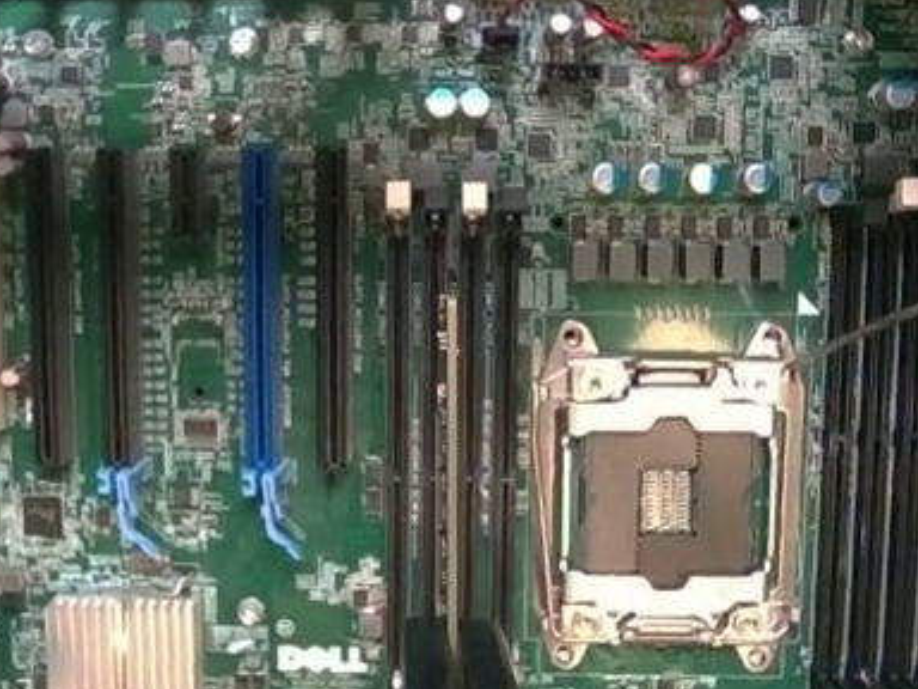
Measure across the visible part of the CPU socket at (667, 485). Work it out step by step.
Actual span ≈ 8.4 cm
Opposite edges: (665, 643), (669, 356)
Apparent span = √((669 − 665)² + (643 − 356)²) = 287 px
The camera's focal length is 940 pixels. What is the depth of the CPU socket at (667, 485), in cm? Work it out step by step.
Distance = focal length × actual span ÷ apparent span = 940 × 8.4 ÷ 287 = 27.5 cm
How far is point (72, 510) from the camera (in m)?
0.277
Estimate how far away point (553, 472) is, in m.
0.270
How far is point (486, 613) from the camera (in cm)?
27.4
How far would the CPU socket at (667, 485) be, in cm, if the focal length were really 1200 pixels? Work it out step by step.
Distance = focal length × actual span ÷ apparent span = 1200 × 8.4 ÷ 287 = 35.1 cm
